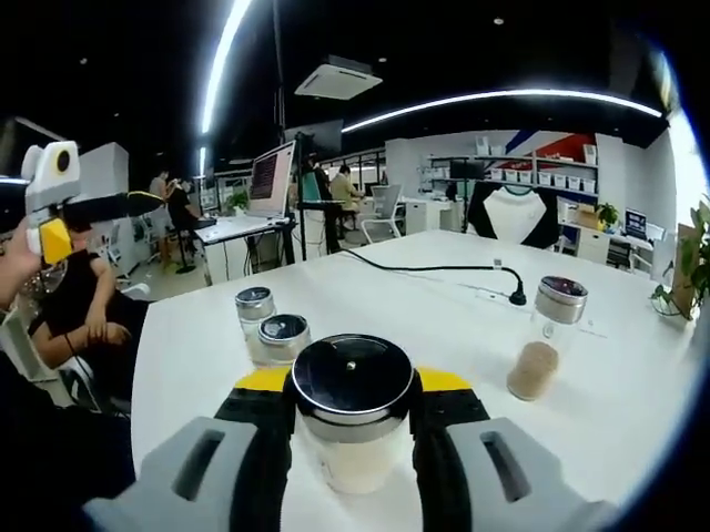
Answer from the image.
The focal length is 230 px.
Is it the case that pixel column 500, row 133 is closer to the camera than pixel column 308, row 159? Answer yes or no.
no
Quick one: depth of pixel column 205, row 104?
249 cm
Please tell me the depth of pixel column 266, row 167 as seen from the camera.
74 cm
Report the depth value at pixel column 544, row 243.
75 cm
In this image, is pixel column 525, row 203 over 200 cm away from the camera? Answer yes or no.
no
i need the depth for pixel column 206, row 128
335 cm
